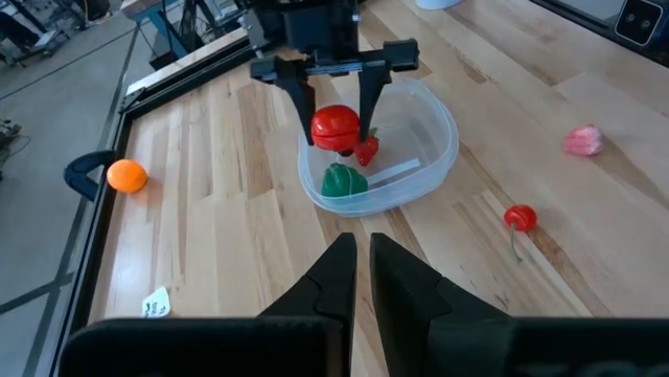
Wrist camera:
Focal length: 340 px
1. How much distance separates the camera from the tomato? No need to be exact.
329 mm
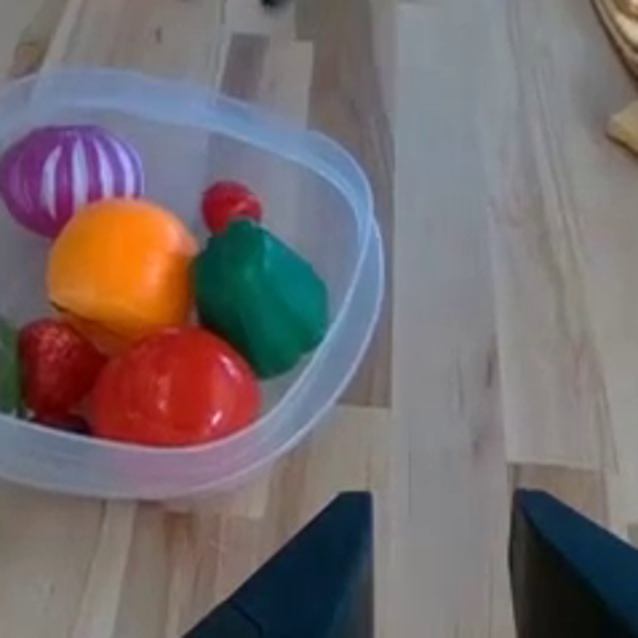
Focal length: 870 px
2. How much distance separates the camera from the red tomato? No need to be exact.
276 mm
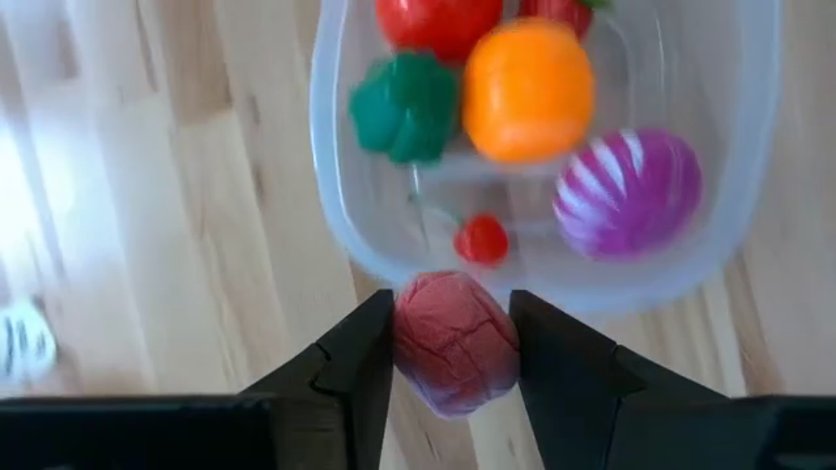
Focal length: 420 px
3. How much distance separates the camera from the small red cherry? No need to be exact.
199 mm
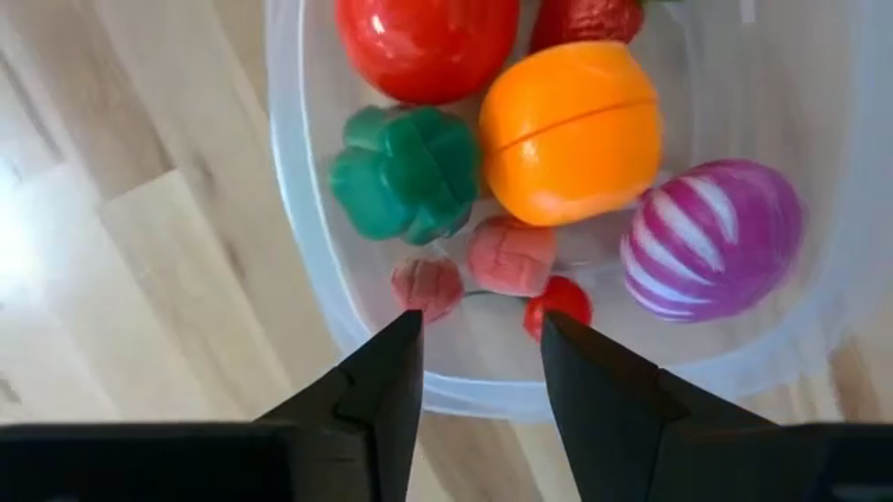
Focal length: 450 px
4. How much distance separates the camera from the purple striped onion? No need to be exact.
123 mm
